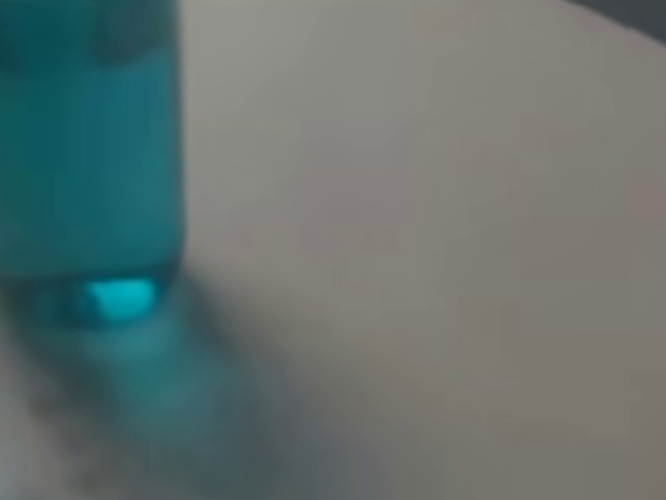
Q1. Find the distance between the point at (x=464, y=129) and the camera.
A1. Around 37.8 centimetres

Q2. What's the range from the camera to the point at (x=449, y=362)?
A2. Around 29.2 centimetres

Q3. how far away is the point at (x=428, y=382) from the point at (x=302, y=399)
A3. Around 3.6 centimetres

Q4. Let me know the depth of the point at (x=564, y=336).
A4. Around 30.4 centimetres

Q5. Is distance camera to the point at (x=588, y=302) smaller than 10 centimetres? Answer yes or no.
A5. No

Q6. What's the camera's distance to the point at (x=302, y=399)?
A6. Around 27.7 centimetres

